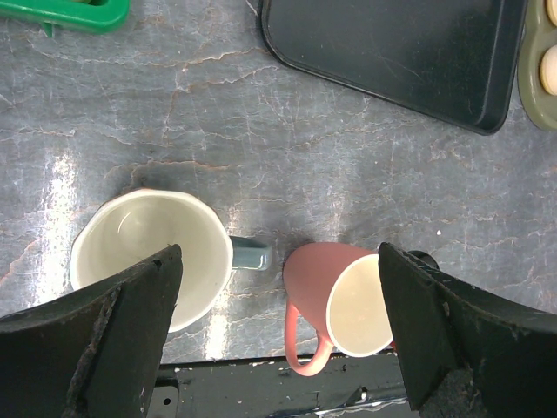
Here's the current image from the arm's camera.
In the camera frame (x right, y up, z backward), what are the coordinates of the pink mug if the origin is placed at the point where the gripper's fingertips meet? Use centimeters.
(3.8, -3.1, -10.6)
